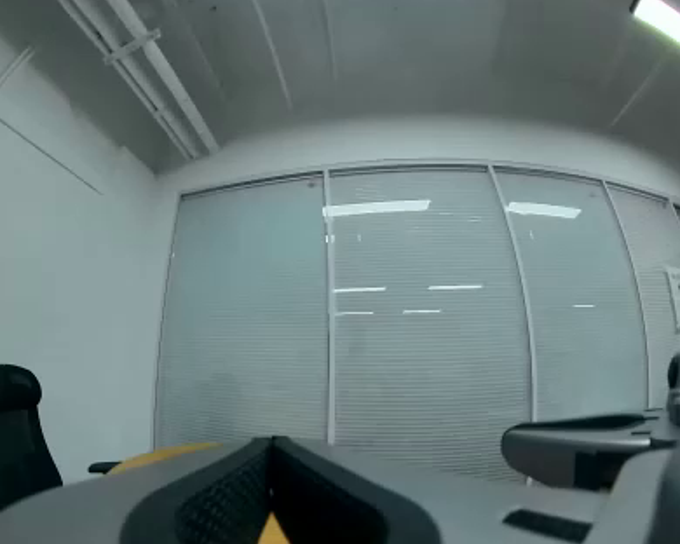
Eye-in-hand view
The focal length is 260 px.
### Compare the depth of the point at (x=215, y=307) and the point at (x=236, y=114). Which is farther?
point at (x=236, y=114)

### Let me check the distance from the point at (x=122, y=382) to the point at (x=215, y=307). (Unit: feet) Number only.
2.5

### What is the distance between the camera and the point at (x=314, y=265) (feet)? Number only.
4.7

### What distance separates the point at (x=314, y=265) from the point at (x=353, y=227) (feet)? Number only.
1.0

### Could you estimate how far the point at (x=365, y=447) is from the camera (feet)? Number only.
3.5

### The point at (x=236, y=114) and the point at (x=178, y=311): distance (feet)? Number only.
5.4

